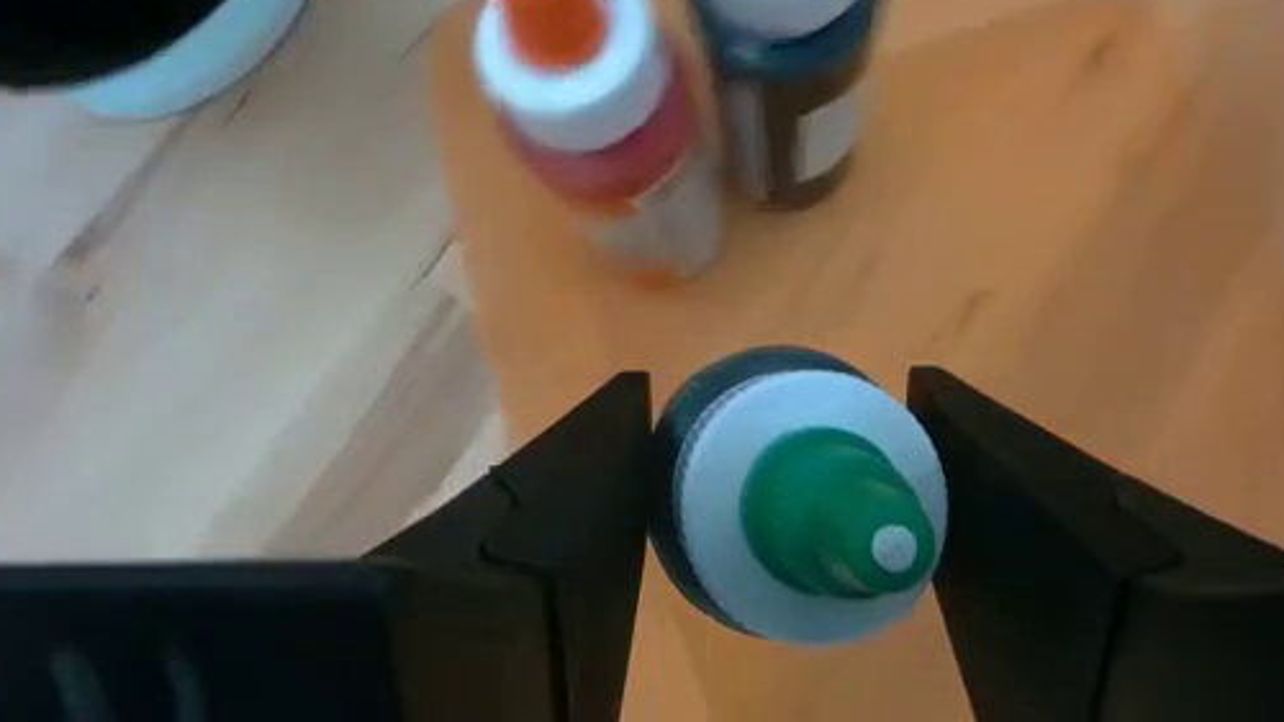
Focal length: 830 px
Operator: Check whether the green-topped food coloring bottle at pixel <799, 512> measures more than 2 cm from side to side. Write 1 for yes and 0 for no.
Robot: 1
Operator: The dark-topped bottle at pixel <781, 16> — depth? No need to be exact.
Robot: The distance between the lens and the dark-topped bottle at pixel <781, 16> is 13 cm.
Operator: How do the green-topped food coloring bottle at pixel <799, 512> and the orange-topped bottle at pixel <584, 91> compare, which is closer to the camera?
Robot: In this photo, of the green-topped food coloring bottle at pixel <799, 512> and the orange-topped bottle at pixel <584, 91>, the one closer to the camera is the green-topped food coloring bottle.
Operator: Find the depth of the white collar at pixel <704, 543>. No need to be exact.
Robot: Along the camera's viewing axis, the white collar at pixel <704, 543> is 8 cm out.
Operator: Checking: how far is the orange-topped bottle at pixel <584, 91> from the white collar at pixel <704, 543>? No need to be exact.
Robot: The orange-topped bottle at pixel <584, 91> and the white collar at pixel <704, 543> sit about 7 cm from each other.
